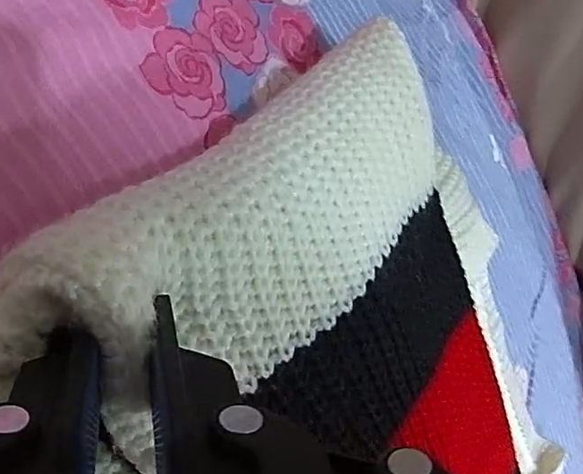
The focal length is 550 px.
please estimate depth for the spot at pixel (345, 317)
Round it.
17 cm
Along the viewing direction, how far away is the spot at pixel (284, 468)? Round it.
7 cm
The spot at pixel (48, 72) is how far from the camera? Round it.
13 cm
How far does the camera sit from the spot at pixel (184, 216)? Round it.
13 cm
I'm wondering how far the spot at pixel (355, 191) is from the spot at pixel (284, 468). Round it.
12 cm
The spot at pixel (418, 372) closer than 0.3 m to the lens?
yes
